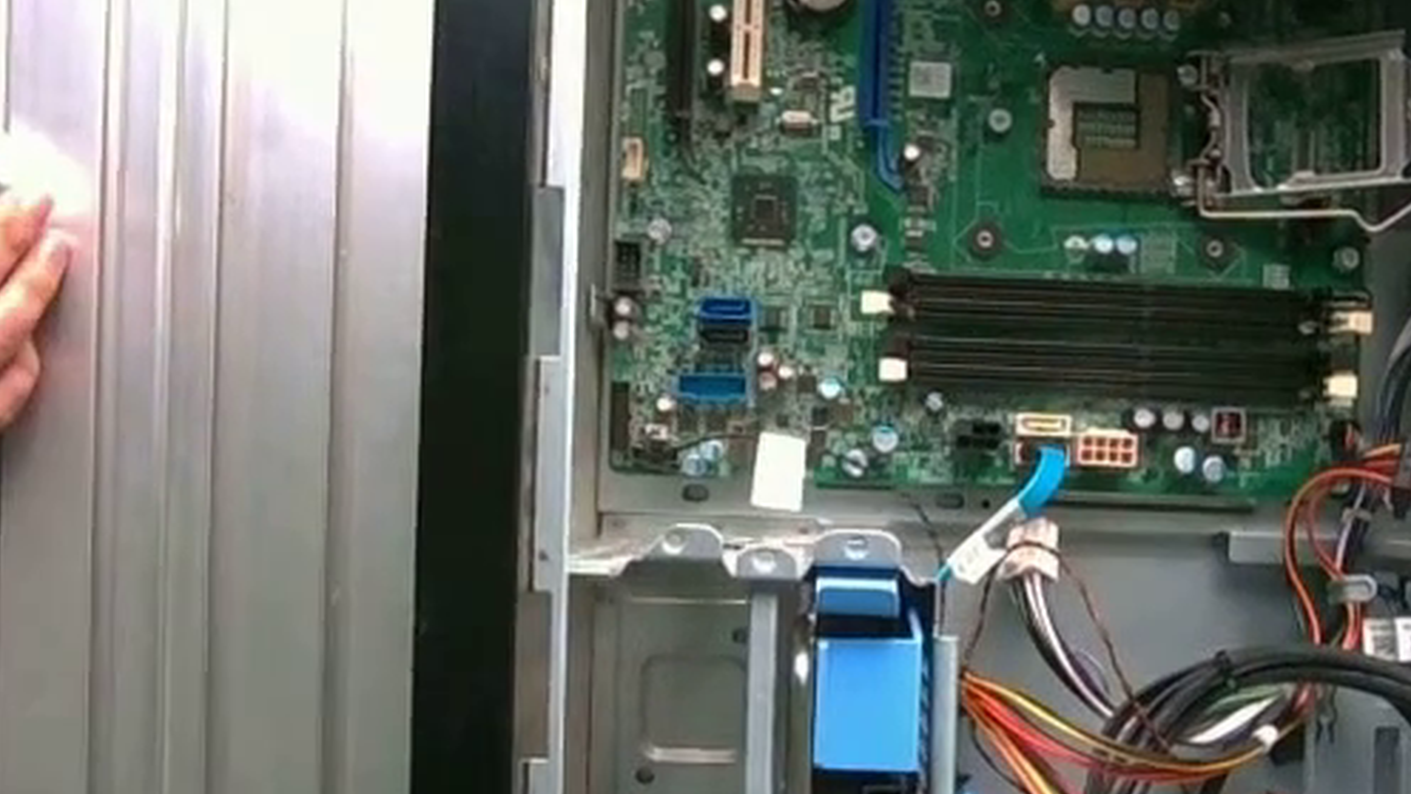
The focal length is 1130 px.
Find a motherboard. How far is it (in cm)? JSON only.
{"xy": [1022, 112], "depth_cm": 36.2}
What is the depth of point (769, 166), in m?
0.36
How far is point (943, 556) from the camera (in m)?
0.38
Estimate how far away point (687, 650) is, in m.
0.38
